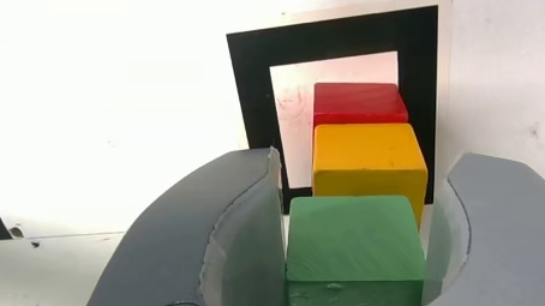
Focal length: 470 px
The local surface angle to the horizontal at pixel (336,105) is 89 deg.
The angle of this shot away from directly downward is 28 deg.
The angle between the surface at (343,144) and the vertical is 6 deg.
